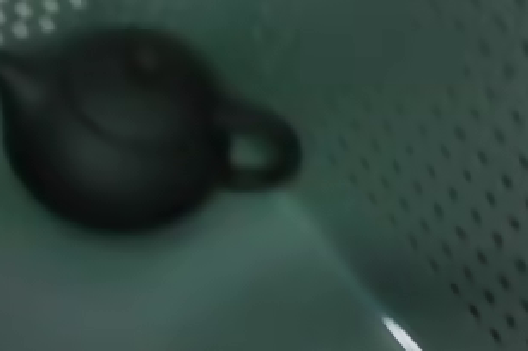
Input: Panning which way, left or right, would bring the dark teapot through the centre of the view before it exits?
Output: left
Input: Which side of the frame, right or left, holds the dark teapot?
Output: left
